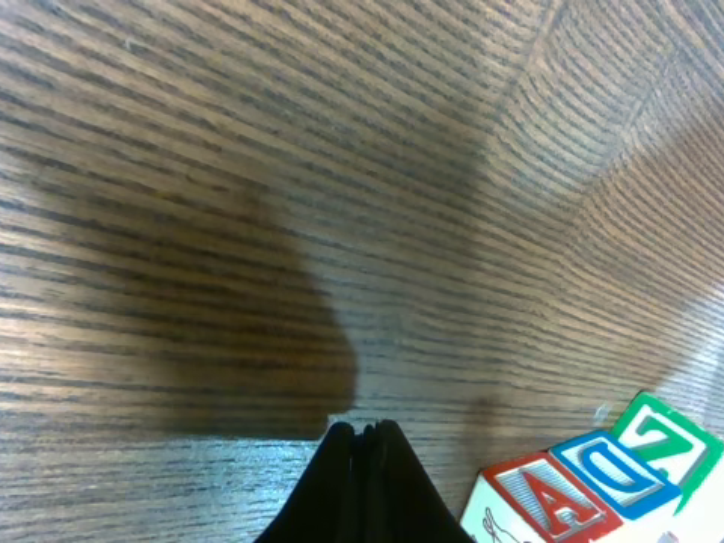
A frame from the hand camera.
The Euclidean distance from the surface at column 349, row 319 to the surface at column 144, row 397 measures 3.7 centimeters.
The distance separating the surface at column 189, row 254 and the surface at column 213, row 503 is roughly 5.2 centimeters.
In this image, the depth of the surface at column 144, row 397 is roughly 7.7 centimeters.
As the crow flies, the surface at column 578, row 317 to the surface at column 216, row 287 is 9.9 centimeters.
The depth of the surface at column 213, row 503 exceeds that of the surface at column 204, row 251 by 2.1 centimeters.
